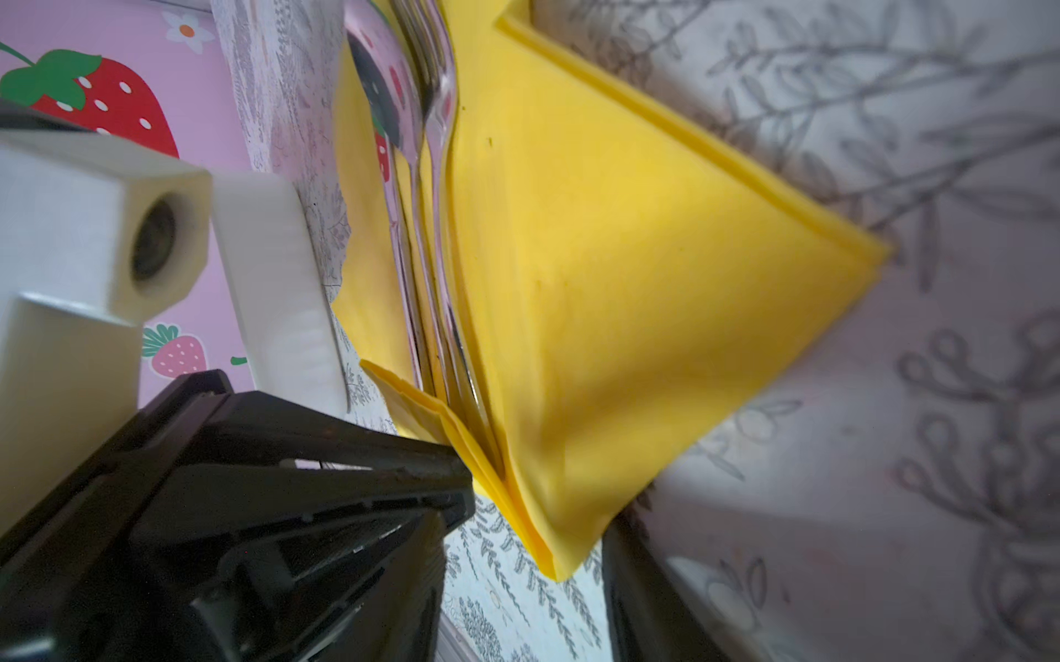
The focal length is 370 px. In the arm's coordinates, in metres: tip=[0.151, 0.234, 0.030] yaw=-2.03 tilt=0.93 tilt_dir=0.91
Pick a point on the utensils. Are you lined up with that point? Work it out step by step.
Utensils: pixel (440, 124)
Where the gripper would land, going straight down: (547, 516)
Error right in the image ≈ -0.053 m
Error up in the image ≈ 0.096 m
Image right, in the arm's axes = (cos(yaw), sin(yaw)) = (cos(-2.03), sin(-2.03)) = (-0.443, -0.896)
Image up, in the arm's axes = (-sin(yaw), cos(yaw)) = (0.896, -0.443)
Move = error right × image right + error up × image up = -0.053 × (-0.443, -0.896) + 0.096 × (0.896, -0.443) = (0.109, 0.005) m
Target = tip + move = (0.151, 0.234) + (0.109, 0.005) = (0.260, 0.239) m
Distance to move = √(0.109² + 0.005²) = 0.109 m
Lined up (within 0.02 m)? 0.109 ≥ 0.02, so no
